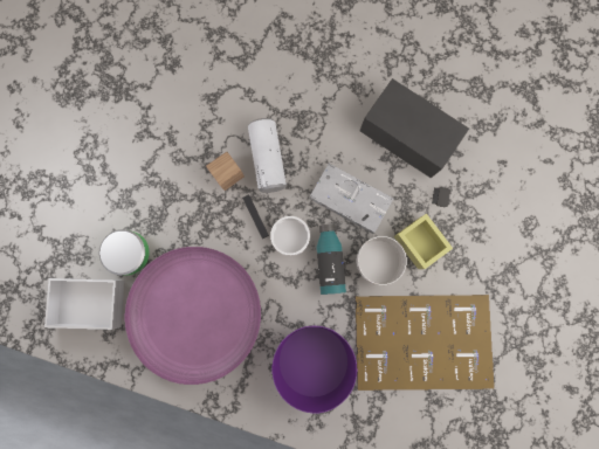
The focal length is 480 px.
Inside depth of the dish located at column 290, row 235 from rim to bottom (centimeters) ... 3
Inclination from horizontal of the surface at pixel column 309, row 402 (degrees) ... 83
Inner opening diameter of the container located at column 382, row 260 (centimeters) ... 8
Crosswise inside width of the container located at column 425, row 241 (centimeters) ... 5
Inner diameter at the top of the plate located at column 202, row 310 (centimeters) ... 25
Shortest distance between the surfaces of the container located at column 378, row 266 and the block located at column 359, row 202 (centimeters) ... 1
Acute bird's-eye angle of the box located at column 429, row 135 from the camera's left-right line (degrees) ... 35
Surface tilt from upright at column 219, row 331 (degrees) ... 90
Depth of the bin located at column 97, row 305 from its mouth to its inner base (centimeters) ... 4
